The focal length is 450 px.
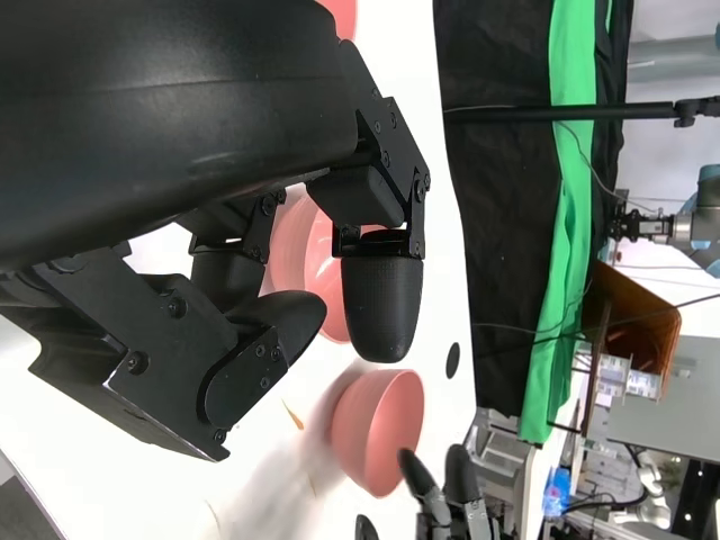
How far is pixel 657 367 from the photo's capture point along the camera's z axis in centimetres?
91.0

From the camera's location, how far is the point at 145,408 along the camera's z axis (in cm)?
7.5

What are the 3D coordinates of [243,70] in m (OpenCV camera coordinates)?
(-0.019, -0.031, 0.069)

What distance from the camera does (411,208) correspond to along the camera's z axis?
0.137 metres

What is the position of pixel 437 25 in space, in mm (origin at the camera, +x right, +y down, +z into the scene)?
(127, -436, 788)

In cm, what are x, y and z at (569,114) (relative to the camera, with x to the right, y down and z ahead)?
(34.4, -26.3, 74.6)

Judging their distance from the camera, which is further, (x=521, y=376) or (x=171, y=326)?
(x=521, y=376)

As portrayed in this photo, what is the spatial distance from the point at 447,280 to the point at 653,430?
91.5cm

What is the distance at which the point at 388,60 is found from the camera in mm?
427

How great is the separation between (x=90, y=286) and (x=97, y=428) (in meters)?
0.199

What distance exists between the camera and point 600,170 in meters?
1.014

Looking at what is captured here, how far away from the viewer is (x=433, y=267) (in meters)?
0.580

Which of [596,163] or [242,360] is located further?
[596,163]

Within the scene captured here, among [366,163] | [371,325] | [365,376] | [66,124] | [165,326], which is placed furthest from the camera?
[365,376]

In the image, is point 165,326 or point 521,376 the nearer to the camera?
point 165,326

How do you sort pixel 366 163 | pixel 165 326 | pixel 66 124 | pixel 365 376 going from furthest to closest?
pixel 365 376 → pixel 366 163 → pixel 165 326 → pixel 66 124

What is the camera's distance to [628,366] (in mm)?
882

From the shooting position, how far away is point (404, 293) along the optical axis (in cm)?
14.2

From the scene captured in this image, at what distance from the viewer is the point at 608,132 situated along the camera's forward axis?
102.6cm

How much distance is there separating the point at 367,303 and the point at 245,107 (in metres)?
0.082

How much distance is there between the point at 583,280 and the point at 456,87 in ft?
1.678

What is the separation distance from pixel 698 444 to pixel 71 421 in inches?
53.24

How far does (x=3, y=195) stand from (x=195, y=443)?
57 mm
